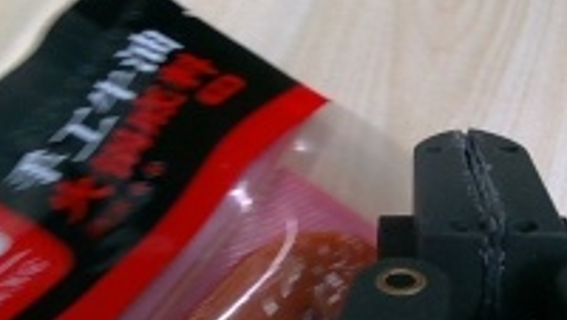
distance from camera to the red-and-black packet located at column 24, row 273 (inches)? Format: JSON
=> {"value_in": 4.7}
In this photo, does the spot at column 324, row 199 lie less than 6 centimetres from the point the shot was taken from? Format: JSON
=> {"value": false}
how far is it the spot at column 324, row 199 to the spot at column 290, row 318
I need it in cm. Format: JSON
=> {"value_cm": 3.0}
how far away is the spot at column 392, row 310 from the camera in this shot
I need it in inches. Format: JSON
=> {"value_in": 2.5}
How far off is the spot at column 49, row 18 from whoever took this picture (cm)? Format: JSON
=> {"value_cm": 16.5}
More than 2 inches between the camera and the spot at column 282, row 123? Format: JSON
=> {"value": true}
